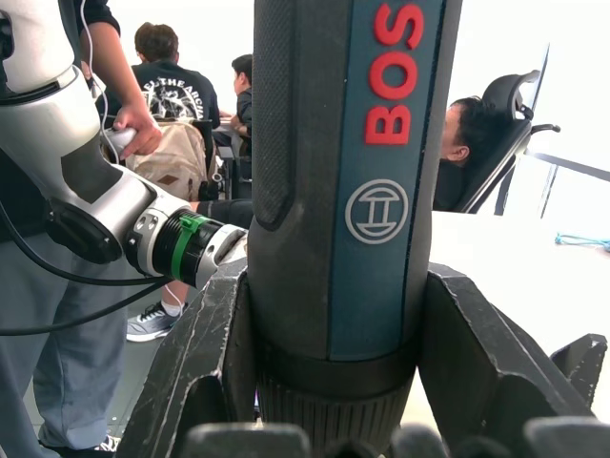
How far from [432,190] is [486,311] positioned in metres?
0.024

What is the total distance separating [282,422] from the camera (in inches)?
3.35

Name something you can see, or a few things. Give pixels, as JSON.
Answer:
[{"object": "black office chair", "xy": [500, 118]}]

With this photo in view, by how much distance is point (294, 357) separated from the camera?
74mm

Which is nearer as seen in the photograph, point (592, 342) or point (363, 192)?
point (363, 192)

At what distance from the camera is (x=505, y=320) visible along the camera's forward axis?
0.065 metres

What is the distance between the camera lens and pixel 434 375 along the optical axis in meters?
0.076

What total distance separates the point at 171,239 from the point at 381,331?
23.1 centimetres

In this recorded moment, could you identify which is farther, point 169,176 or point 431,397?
point 169,176

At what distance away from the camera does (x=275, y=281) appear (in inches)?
2.77

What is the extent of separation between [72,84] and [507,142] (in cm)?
108.6

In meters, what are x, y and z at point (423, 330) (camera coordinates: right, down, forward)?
(0.025, 0.023, 0.081)

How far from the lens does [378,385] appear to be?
7.6 cm

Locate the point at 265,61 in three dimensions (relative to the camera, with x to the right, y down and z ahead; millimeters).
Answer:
(-8, -28, 64)

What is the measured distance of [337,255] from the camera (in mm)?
64

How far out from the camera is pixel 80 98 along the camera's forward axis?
0.249 metres

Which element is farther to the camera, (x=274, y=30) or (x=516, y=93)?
(x=516, y=93)

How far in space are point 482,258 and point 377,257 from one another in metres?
0.492
